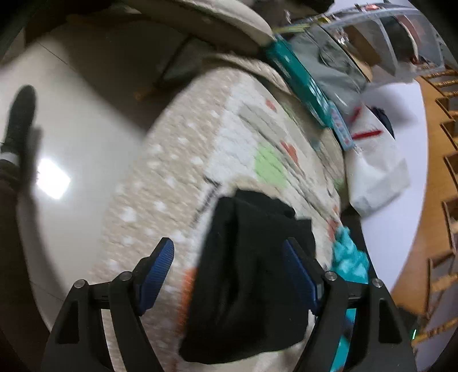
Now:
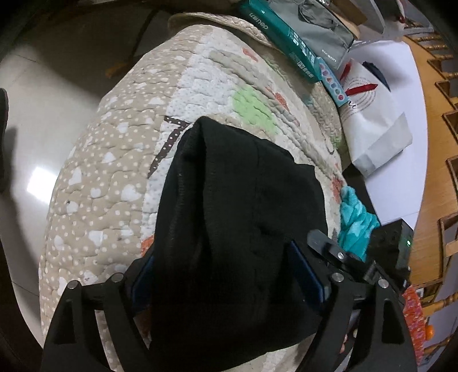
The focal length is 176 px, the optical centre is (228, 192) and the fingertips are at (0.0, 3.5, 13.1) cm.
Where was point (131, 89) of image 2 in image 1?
[174, 142]
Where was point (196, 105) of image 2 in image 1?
[227, 166]
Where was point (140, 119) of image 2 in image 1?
[184, 176]
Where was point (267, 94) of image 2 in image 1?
[282, 150]
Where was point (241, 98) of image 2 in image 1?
[260, 157]
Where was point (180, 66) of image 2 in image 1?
[215, 124]
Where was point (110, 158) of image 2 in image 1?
[161, 207]
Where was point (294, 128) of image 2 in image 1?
[300, 180]
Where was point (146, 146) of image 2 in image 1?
[190, 201]
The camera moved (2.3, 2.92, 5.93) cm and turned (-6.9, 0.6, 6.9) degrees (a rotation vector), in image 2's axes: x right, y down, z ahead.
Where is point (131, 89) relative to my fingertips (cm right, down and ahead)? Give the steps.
Match in image 1: (174, 142)
Lens distortion: too large to triangulate
Estimated depth ≈ 14.2 cm
Right of the camera ≈ -10.2 cm
Down from the camera ≈ -10.8 cm
From the fingertips = (right, down, depth) - fingertips = (-10.2, -10.8, 14.2) - (0.0, 3.5, 13.1) = (-10.2, -14.3, 1.1) cm
Between the fingers? no
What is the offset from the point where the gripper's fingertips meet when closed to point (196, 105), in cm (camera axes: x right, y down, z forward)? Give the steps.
Match in image 1: (227, 166)
Lens distortion: too large to triangulate
Estimated depth ≈ 16.0 cm
Right of the camera ≈ -3.2 cm
Down from the camera ≈ -8.8 cm
From the fingertips = (right, down, depth) - fingertips = (-3.2, -8.8, 16.0) - (0.0, 3.5, 13.1) = (-3.2, -12.3, 2.9) cm
Between the fingers? no
